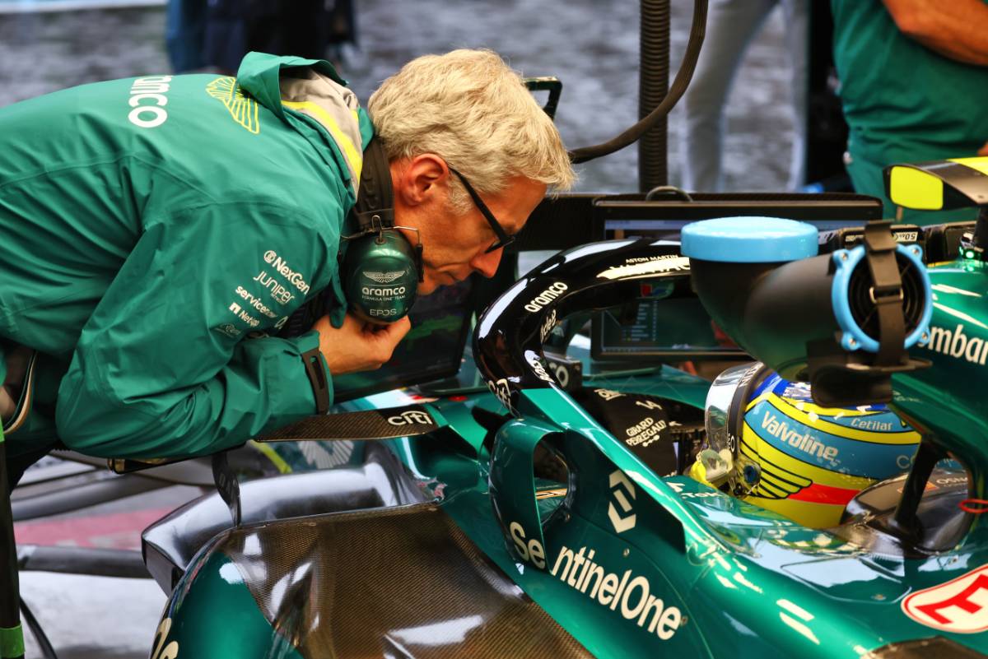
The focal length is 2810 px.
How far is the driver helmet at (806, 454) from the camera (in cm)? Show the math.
Edges: (705, 399), (909, 470)
Real size ~ 23.6 cm
Size in pixels = sqrt((909 - 705)**2 + (470 - 399)**2) = 216 px
Distance = focal length * real size / size in pixels = 2810 * 23.6 / 216 = 307.0 cm
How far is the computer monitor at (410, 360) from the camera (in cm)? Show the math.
Edges: (334, 402), (471, 280)
Real size ~ 22.9 cm
Size in pixels = sqrt((471 - 334)**2 + (402 - 280)**2) = 183 px
Distance = focal length * real size / size in pixels = 2810 * 22.9 / 183 = 351.6 cm
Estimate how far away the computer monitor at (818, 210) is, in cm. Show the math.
Edges: (590, 217), (880, 217)
Real size ~ 36.2 cm
Size in pixels = 880 - 590 = 290 px
Distance = focal length * real size / size in pixels = 2810 * 36.2 / 290 = 350.8 cm
